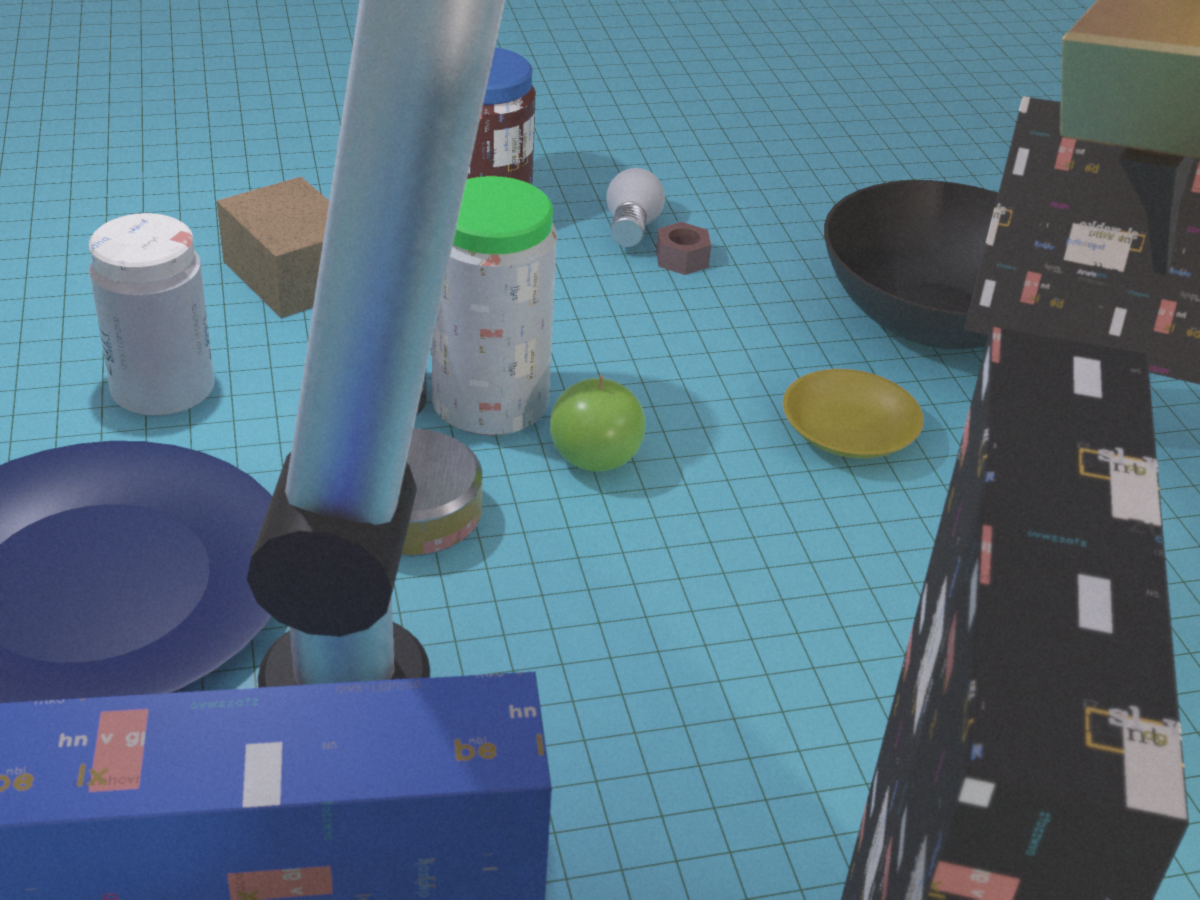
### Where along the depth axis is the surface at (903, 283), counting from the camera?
116.2 cm

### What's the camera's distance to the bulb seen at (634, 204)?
117.1 cm

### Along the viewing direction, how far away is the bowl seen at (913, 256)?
117.6 cm

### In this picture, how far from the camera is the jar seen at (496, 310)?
92.8 cm

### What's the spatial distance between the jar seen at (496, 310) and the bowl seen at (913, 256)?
39.6 cm

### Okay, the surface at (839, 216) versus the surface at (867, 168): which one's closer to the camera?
the surface at (839, 216)

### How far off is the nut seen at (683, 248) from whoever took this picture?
115.2 cm

